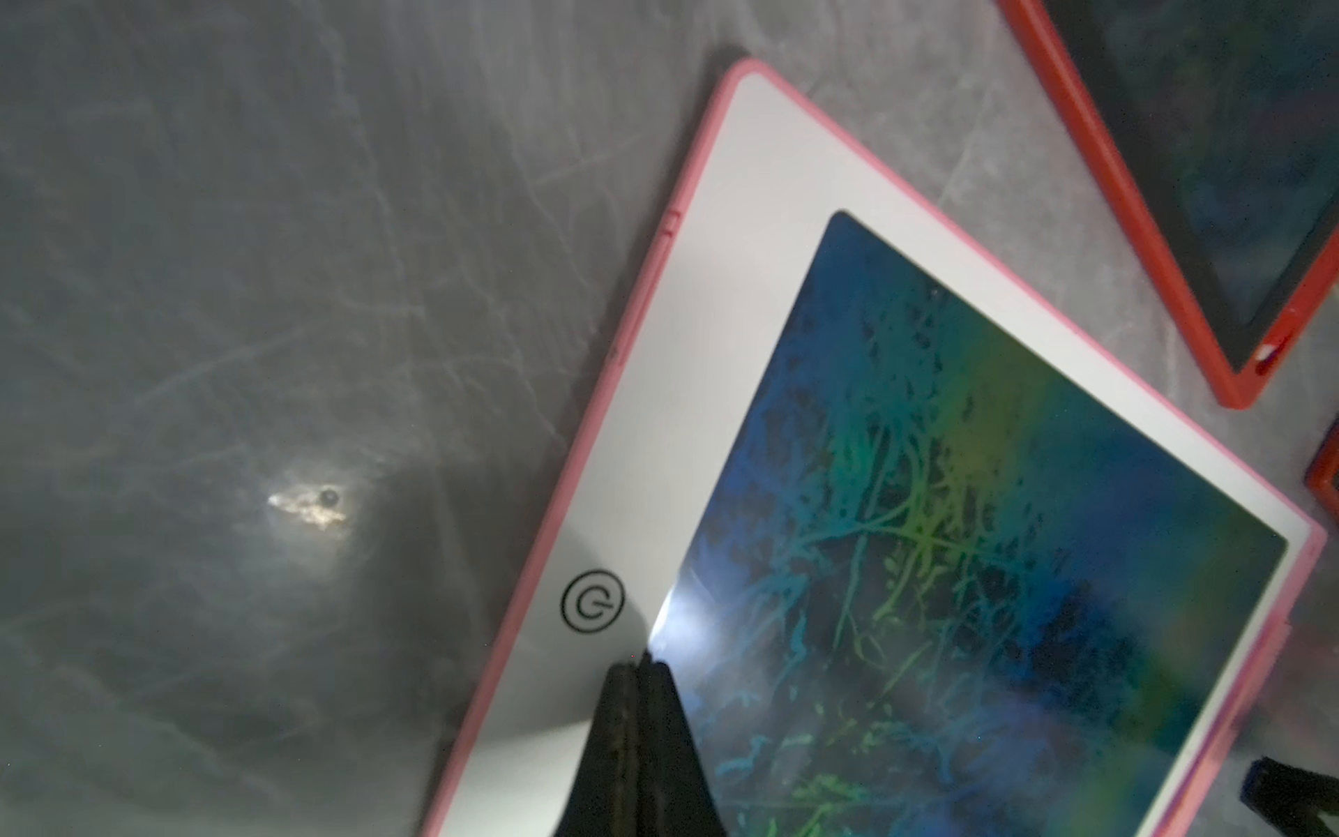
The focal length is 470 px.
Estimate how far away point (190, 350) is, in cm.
6.8
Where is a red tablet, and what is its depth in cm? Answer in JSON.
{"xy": [1192, 91], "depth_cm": 11.3}
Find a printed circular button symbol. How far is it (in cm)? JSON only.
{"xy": [593, 597], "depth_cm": 9.1}
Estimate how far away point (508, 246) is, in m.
0.078
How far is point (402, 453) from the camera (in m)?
0.079
